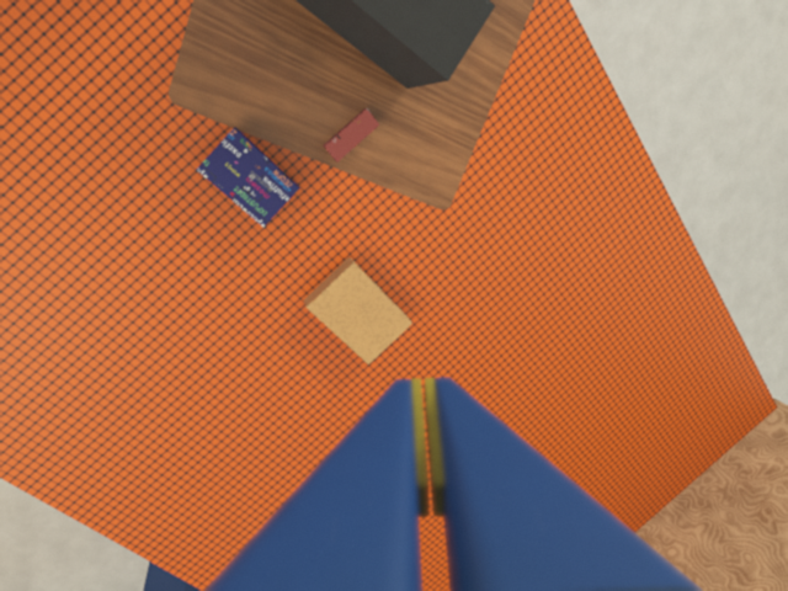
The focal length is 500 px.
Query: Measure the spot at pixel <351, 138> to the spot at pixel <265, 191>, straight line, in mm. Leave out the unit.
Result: 100
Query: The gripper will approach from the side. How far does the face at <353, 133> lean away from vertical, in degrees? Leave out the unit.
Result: 90
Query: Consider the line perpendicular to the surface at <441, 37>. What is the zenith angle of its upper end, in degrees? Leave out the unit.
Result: 0
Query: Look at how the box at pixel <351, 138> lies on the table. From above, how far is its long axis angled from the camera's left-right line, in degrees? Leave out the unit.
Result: 39
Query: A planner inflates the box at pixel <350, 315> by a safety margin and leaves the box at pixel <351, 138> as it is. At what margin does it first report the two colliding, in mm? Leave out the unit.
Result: 102
